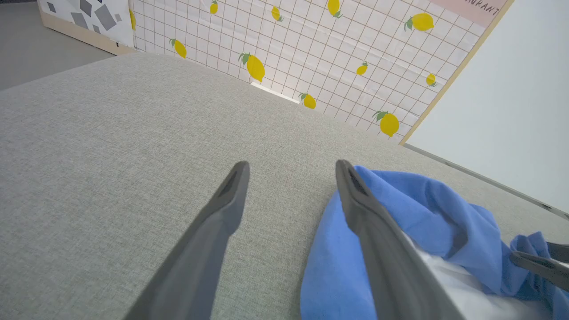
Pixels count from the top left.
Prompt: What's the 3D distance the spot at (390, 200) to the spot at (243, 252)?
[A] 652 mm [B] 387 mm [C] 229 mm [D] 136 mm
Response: D

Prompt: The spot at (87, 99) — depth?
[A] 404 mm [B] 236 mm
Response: B

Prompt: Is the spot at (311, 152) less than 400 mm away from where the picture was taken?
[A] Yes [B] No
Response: A

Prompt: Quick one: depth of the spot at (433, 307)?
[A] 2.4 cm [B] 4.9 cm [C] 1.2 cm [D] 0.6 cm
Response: B

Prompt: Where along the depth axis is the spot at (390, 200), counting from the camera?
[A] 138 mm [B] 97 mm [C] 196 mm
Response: C

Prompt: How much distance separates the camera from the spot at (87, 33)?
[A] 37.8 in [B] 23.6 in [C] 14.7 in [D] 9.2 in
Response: A

